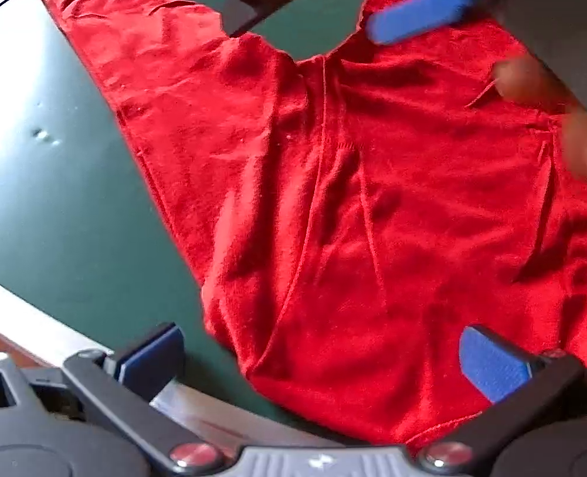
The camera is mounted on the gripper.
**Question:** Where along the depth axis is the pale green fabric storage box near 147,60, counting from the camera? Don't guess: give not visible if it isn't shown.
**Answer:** not visible

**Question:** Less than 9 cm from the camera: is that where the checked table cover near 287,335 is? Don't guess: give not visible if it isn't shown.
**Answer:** not visible

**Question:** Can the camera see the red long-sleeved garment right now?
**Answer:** yes

